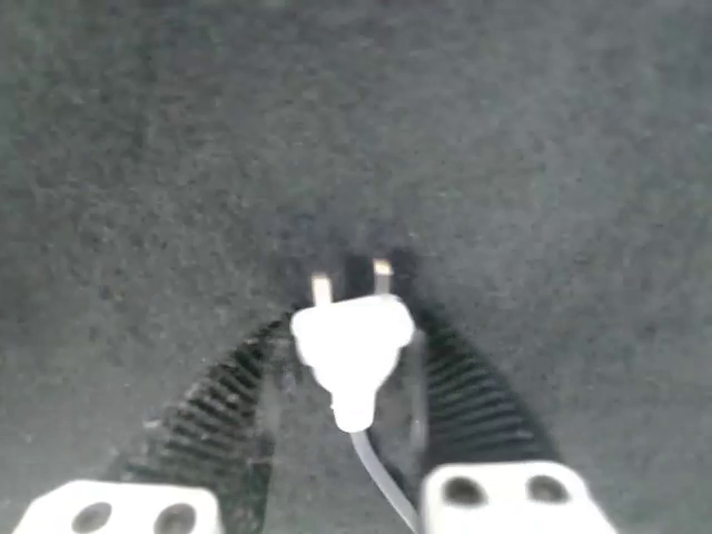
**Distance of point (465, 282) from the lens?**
Roughly 11 centimeters.

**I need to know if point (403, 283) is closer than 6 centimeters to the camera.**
No

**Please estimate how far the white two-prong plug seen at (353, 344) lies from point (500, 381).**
Roughly 3 centimeters in a straight line.

